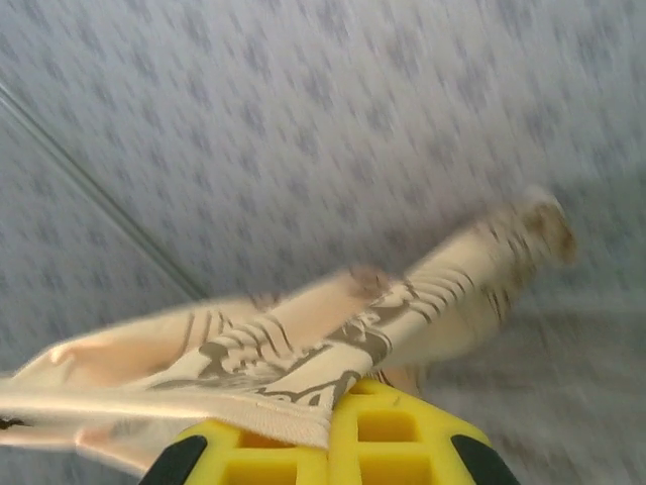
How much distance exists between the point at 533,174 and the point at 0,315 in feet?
2.749

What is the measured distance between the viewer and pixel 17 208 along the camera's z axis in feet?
2.260

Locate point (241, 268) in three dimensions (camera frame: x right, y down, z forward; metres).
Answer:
(-0.177, 0.054, 0.843)

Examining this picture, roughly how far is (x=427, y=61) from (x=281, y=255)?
44.7 cm

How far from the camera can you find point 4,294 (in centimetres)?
65.6

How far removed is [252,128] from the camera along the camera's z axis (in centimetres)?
57.7

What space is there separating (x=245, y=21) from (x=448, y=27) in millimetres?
236

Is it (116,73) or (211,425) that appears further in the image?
(116,73)

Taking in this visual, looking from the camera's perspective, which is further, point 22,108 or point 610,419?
point 22,108

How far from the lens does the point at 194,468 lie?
56 millimetres

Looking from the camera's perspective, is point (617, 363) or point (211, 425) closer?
point (211, 425)

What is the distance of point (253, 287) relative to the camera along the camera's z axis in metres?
0.880

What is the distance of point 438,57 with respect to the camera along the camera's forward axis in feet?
1.396

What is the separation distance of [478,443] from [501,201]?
518 millimetres

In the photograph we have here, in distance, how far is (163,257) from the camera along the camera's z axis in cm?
89.0

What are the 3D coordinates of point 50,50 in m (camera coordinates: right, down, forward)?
(-0.419, -0.296, 0.598)

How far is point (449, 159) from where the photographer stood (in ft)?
1.663
